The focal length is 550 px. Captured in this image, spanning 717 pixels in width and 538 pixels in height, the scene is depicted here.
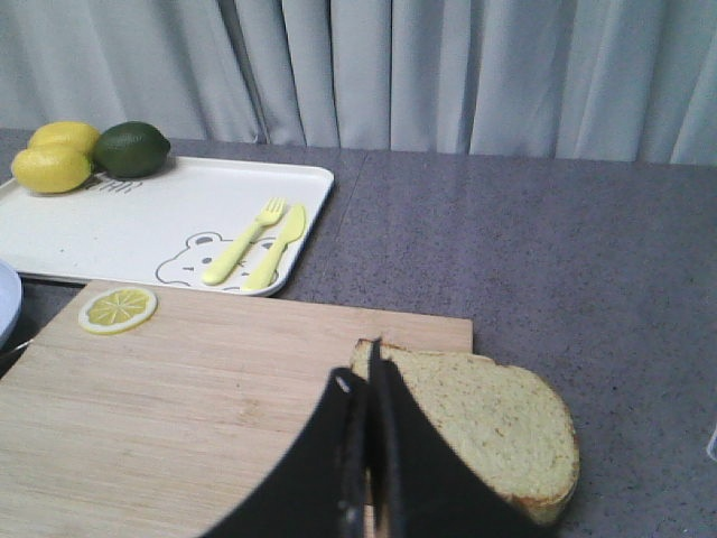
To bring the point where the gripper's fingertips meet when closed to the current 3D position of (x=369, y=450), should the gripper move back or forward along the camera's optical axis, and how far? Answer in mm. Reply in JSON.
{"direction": "back", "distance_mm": 18}

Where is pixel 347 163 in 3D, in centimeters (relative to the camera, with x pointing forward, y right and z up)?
(73.4, -0.9, 12.4)

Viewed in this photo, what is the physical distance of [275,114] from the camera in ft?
2.503

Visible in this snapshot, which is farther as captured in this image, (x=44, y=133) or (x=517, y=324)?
(x=44, y=133)

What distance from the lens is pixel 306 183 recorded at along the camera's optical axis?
2.202ft

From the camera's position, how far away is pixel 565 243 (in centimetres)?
56.4

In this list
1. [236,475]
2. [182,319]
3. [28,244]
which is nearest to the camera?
[236,475]

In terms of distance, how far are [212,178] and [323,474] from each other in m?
0.647

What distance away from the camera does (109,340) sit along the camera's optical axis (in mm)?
424

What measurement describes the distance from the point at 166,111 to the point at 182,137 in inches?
1.61

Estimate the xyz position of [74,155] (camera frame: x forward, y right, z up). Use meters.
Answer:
(0.644, -0.325, 0.117)

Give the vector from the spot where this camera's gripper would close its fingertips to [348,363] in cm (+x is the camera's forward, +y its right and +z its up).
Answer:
(28.2, -0.7, -4.6)

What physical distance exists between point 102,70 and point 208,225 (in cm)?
35.5

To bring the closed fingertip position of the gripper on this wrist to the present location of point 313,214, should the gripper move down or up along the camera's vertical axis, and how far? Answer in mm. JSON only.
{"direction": "up", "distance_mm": 76}

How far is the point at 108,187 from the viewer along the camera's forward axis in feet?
2.175

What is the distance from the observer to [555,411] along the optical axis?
1.127ft

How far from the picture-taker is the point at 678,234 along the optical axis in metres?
0.578

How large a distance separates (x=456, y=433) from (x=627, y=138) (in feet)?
1.758

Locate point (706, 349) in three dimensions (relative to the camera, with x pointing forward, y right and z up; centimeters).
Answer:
(43.4, 27.4, -7.3)

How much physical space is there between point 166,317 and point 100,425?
4.15 inches

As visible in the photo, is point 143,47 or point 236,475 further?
point 143,47

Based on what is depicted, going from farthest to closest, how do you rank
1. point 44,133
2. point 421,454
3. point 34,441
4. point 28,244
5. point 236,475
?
point 44,133 > point 28,244 > point 34,441 > point 236,475 > point 421,454

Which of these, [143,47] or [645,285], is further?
[143,47]

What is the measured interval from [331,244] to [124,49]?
0.433m

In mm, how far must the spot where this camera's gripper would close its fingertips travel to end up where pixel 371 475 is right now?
17

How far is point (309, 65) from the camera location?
0.715m

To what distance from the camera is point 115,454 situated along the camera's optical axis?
0.340 metres
